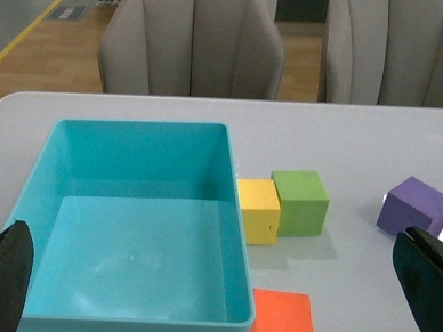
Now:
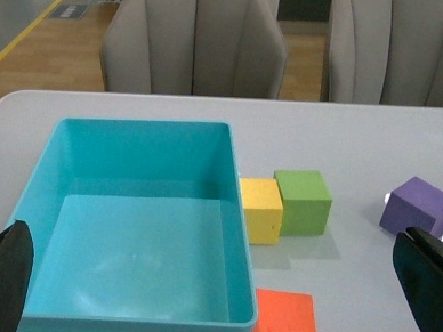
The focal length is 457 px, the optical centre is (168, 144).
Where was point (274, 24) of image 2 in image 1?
[272, 25]
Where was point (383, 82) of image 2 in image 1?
[380, 83]
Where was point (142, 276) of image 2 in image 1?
[140, 277]
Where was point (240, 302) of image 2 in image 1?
[237, 302]
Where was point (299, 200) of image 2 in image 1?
[297, 200]
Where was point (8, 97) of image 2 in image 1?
[6, 99]
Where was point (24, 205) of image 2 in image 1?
[22, 207]
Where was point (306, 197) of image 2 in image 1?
[303, 198]
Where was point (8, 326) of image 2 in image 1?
on the gripper
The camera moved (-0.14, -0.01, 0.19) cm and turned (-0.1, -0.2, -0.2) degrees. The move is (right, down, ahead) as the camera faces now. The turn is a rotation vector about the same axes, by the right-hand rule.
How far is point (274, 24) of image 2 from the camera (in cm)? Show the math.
Match in image 1: (272, 25)
Lens distortion: small
With the camera's turn undone = (272, 25) rotated by (0.1, 0.2, 0.2) degrees = (274, 24)
Shift in x = 274 - 274 = 0 px, too small to triangulate
Depth: about 97.7 cm
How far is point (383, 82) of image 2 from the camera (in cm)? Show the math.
Match in image 1: (380, 83)
Lens distortion: small
With the camera's turn undone = (380, 83) rotated by (0.1, 0.2, 0.2) degrees = (382, 83)
Shift in x = 382 - 383 = -1 px, too small to triangulate
Depth: about 101.5 cm
